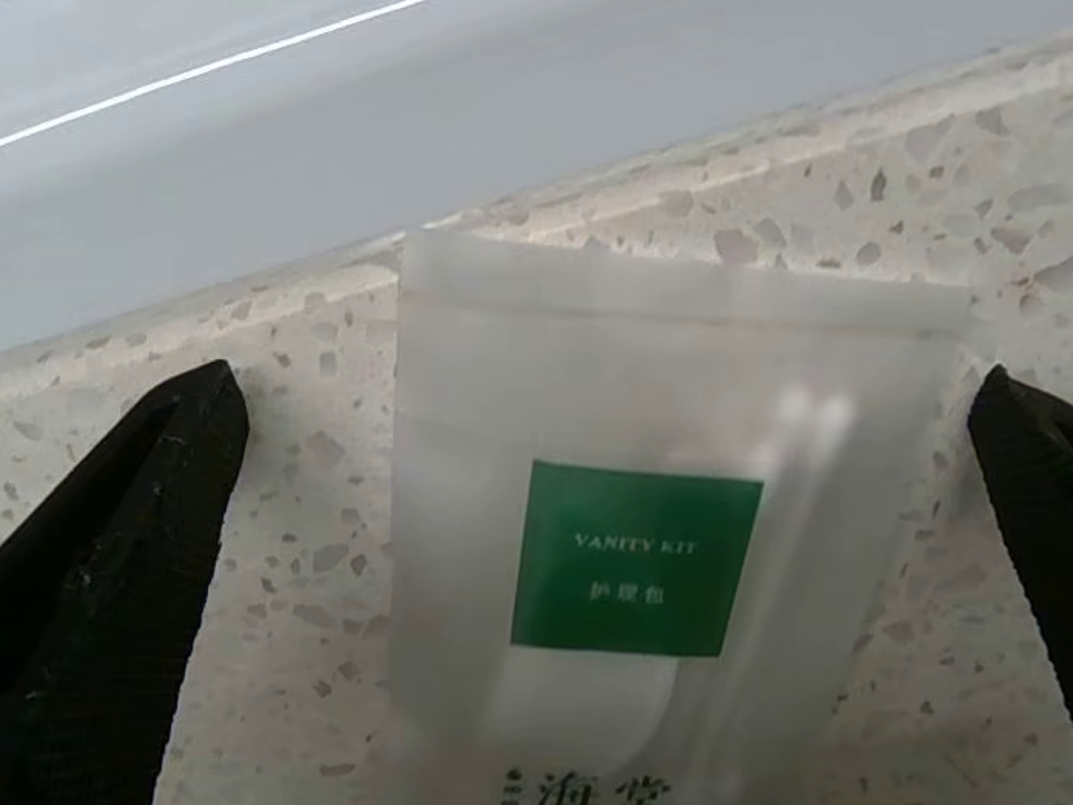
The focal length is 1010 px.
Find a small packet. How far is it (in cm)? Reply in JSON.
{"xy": [669, 409], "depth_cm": 12.6}
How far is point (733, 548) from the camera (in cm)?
13.6
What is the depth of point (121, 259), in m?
0.24
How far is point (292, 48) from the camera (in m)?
0.23
